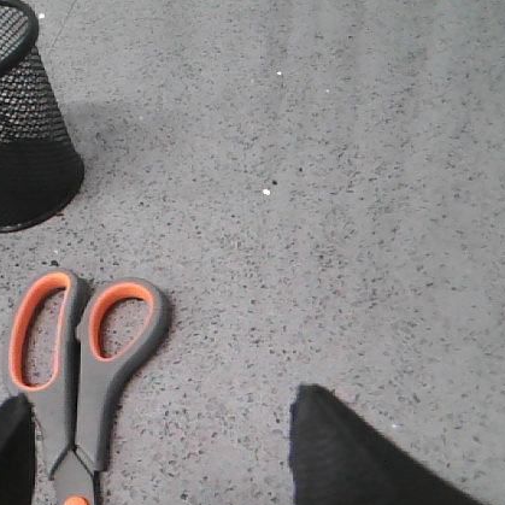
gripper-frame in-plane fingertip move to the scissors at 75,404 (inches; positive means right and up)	[-1.5, -2.9]
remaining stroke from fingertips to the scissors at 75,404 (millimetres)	124
